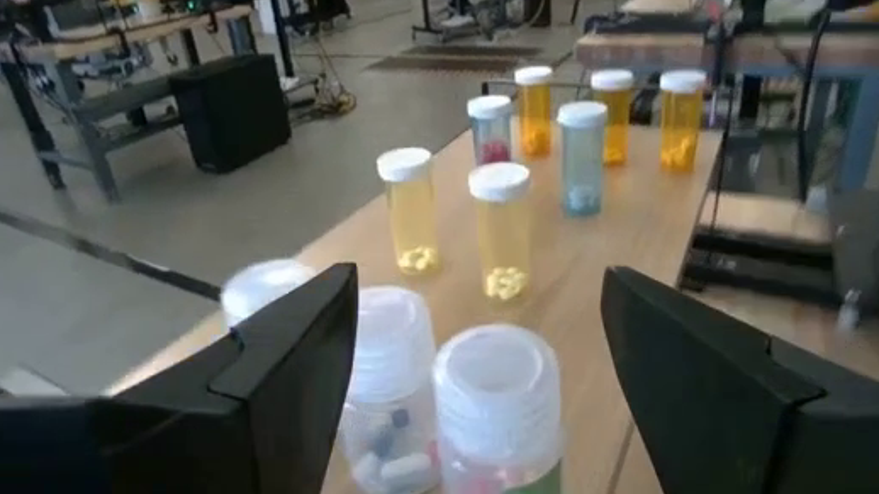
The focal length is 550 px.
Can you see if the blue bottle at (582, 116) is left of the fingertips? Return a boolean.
False
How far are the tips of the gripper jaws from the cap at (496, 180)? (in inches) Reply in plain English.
Straight-line range from the fingertips to the cap at (496, 180): 5.0 in.
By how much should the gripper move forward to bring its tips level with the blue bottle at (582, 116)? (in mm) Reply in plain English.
Projected onto the approach axis, the distance from the fingertips to the blue bottle at (582, 116) comes to 199 mm.
